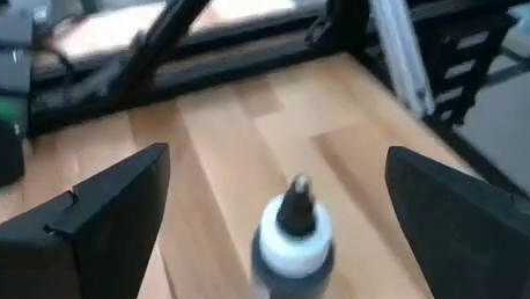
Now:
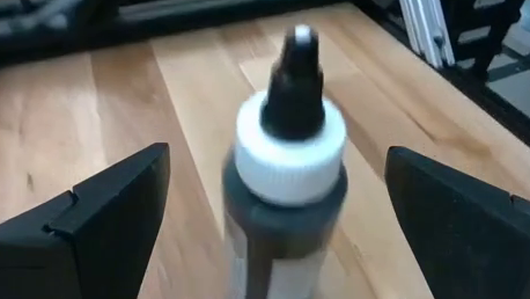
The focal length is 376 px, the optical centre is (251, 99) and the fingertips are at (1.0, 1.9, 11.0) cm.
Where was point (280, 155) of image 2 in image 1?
[287, 250]
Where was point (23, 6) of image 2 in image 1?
[70, 77]
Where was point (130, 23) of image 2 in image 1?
[160, 88]
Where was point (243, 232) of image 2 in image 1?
[266, 288]
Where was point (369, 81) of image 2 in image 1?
[361, 132]
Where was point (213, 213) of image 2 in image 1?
[236, 249]
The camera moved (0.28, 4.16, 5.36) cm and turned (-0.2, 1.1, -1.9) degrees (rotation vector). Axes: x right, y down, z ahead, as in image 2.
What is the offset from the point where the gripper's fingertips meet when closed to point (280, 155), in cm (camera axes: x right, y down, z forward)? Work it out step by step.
Match in image 1: (287, 250)
Lens distortion: small
Without the rotation = (287, 250) rotated by (0.2, -1.1, 1.9) degrees = (275, 249)
Shift in y = 249 − 155 = 94 px
Pixels from centre = 249 − 99 = 150 px
Depth = (focal length × move down − pixels from centre × move ahead) / shift = (376 × 4.16 − 150 × 5.36) / 94 = (1564.16 − 804) / 94 = 760.16 / 94 = 8.1 cm
Right of the camera = (x − centre x) × depth / focal length = (280 − 251) × 8.1 / 376 = 0.6 cm
Down from the camera = (y − centre y) × depth / focal length = (155 − 99) × 8.1 / 376 = 1.2 cm
From the fingertips = (right, down, depth) − fingertips = (0.6, 1.2, 8.1) − (1.0, 1.9, 11.0) = (-0.4, -0.7, -2.9) cm
Between the fingers? maybe
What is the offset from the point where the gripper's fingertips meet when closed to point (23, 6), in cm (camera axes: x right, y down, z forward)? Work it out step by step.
Match in image 1: (70, 77)
Lens distortion: small
Without the rotation = (70, 77) rotated by (0.2, -1.1, 1.9) degrees = (62, 69)
Shift in y = 69 − 6 = 63 px
Pixels from centre = 69 − 99 = -30 px
Depth = (focal length × move down − pixels from centre × move ahead) / shift = (376 × 4.16 − (-30) × 5.36) / 63 = (1564.16 − (-160.8)) / 63 = 1724.96 / 63 = 27.4 cm
Right of the camera ≈ -16.8 cm
Down from the camera ≈ -6.8 cm
From the fingertips = (right, down, depth) − fingertips = (-16.8, -6.8, 27.4) − (1.0, 1.9, 11.0) = (-17.8, -8.7, 16.4) cm
Between the fingers? no
